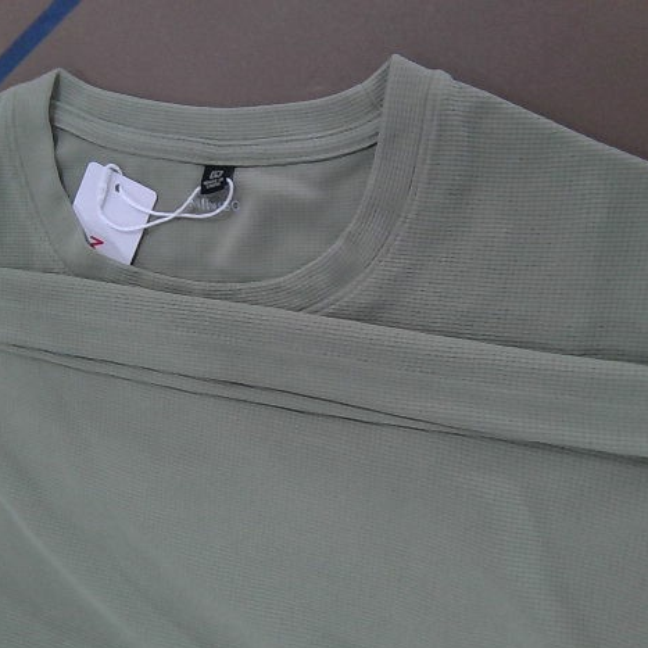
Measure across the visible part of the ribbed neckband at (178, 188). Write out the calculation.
Physical span ≈ 19.0 cm
Endpoints: (30, 195), (421, 179)
Span in the image = √((421 - 30)² + (195 - 179)²) = 391 px
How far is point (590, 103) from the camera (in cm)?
26.1
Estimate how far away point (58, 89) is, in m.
0.309
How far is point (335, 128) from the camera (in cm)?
28.4
